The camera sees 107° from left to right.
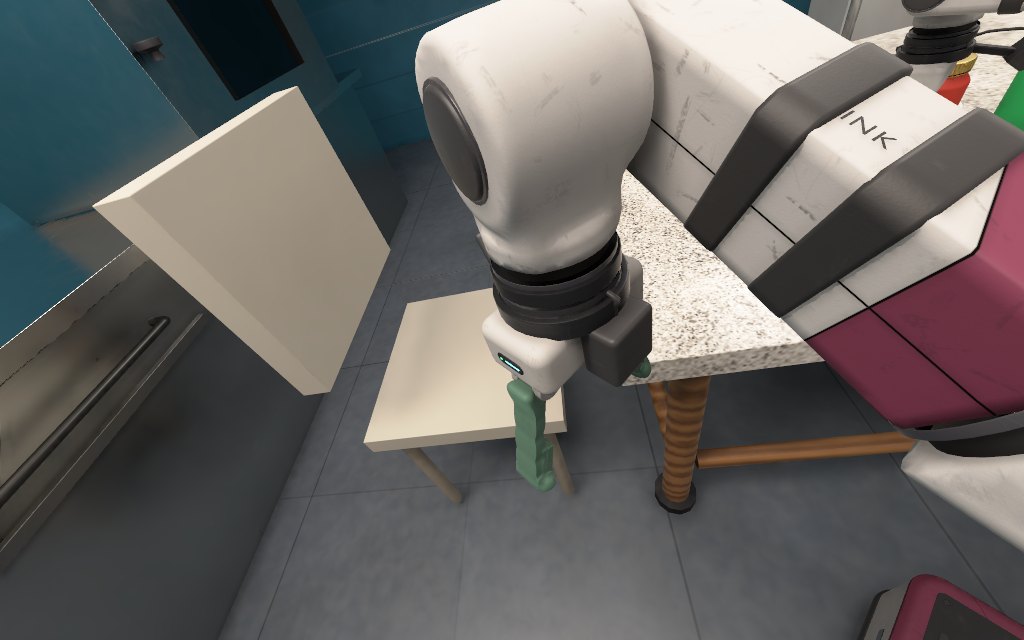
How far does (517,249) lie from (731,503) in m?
1.20

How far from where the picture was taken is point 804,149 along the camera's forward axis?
10.1cm

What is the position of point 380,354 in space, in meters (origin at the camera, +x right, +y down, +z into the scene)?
(-0.630, 0.165, 1.823)

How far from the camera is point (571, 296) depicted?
163 mm

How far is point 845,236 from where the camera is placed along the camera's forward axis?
10.2 cm

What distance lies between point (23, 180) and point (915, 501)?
294.1 centimetres

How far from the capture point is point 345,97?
232.3cm

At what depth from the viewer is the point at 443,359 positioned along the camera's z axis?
3.305 ft

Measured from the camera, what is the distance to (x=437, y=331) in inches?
42.96

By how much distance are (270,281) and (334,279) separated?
172 mm

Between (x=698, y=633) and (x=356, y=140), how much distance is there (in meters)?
2.75

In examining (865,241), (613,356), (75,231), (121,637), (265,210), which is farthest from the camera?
(75,231)

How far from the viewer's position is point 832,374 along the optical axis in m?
1.22

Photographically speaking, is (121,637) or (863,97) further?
(121,637)

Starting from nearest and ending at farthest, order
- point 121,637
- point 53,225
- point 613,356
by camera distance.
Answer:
point 613,356 → point 121,637 → point 53,225

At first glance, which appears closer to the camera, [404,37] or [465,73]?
[465,73]

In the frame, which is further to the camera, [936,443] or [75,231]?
[75,231]

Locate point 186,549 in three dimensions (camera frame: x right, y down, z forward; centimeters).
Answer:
(-92.4, 65.2, 108.0)

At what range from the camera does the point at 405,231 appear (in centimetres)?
265.2

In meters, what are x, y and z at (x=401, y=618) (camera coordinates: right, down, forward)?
(-0.304, 0.820, 1.045)

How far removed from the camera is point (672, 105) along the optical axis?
129 mm

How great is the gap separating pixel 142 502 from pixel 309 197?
0.94 metres

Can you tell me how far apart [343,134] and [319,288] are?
6.228 ft
